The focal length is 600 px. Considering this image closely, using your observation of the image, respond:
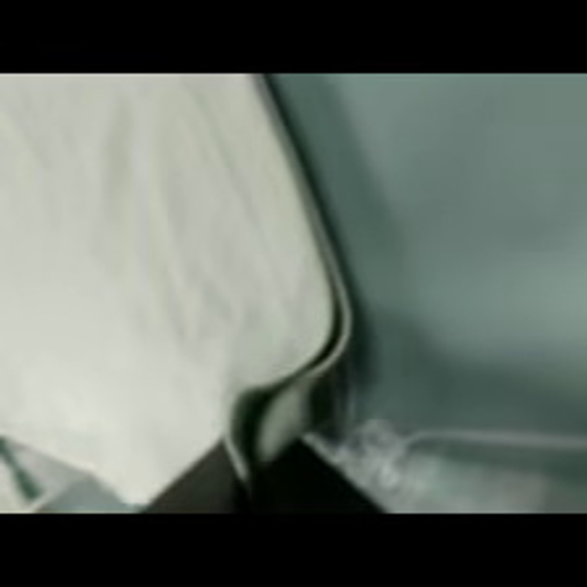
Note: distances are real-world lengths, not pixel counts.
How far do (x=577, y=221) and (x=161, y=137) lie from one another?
9.9cm

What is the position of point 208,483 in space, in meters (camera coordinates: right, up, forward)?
(-0.011, -0.038, 0.145)

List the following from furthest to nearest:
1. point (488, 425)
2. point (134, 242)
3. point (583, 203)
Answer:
point (134, 242) > point (488, 425) > point (583, 203)

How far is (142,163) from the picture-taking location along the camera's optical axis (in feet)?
0.536

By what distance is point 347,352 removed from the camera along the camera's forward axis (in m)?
0.152

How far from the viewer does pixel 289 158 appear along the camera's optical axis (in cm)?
12.9

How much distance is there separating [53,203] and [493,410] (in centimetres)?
15.5

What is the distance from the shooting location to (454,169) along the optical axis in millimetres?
106

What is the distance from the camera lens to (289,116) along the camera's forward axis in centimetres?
12.4

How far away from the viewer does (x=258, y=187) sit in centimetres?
14.0

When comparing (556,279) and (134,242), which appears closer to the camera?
(556,279)

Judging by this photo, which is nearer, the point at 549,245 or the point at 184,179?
the point at 549,245

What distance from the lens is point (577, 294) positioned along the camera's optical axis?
0.105 meters

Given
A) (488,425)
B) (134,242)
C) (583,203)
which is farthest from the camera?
(134,242)

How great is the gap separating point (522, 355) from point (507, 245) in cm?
2.5

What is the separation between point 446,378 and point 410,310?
0.060 ft

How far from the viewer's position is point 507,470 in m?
0.138

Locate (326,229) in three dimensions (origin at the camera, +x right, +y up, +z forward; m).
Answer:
(0.016, 0.022, 0.134)

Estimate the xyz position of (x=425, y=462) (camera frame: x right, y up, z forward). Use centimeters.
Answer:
(4.4, -3.5, 15.4)

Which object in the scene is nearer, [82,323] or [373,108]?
[373,108]

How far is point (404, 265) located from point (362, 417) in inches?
2.06

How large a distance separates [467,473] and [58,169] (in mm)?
151

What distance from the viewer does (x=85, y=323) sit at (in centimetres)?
24.5
